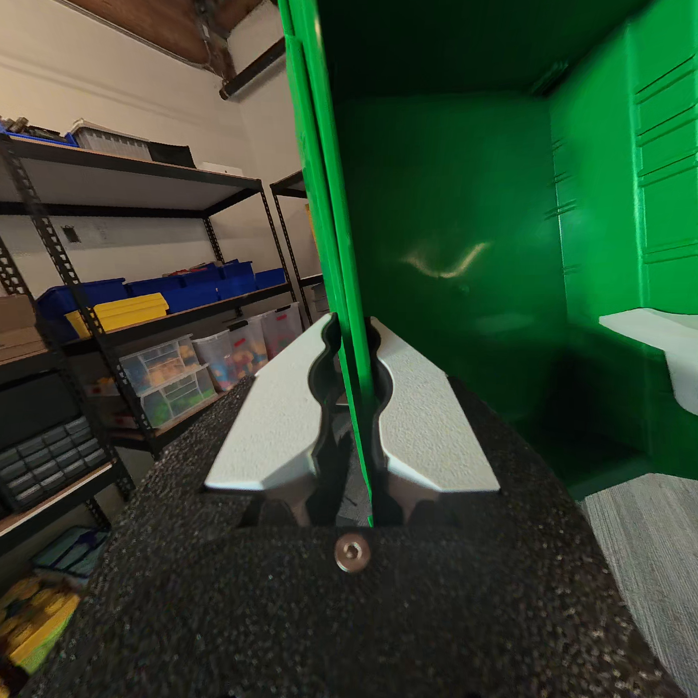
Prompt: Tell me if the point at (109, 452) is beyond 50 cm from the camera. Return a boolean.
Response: True

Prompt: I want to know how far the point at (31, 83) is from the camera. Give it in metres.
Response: 1.476 m.

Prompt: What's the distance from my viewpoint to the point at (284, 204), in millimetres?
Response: 2801 mm.

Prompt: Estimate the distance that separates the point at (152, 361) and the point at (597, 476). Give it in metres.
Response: 1.508 m.

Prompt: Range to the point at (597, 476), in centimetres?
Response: 19.1 cm.

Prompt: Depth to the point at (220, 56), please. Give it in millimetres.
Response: 2432 mm.

